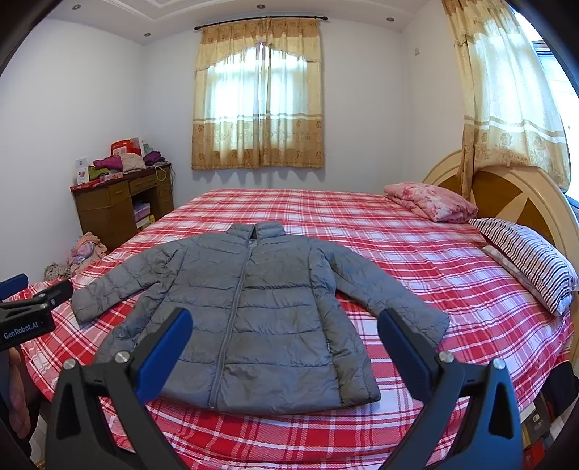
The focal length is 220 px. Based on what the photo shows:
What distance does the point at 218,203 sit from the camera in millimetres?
1290

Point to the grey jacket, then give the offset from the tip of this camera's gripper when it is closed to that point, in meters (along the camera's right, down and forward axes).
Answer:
(253, 311), offset (-0.056, 0.091, 0.296)

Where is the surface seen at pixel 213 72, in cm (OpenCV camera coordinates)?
(-76.9, -196.7, 185.9)

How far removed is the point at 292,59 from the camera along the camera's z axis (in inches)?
69.69

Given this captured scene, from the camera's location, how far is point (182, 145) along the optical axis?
7.438 ft

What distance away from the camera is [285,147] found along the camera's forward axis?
220.3 cm

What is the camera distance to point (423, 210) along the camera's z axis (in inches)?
43.10

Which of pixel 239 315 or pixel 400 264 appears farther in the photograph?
pixel 400 264

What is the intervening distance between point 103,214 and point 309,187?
2137 millimetres

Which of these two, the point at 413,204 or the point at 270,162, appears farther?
the point at 270,162

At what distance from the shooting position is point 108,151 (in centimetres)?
175.8

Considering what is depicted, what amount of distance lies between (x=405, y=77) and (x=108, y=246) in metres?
3.646

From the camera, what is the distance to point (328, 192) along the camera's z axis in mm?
1537

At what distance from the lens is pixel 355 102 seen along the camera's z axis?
196.4 centimetres

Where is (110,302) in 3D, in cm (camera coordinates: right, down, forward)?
(-42.6, 13.8, 42.1)

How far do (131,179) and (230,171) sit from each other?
3.675 ft

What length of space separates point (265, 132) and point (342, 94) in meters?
0.967

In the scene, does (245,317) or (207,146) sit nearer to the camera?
(245,317)
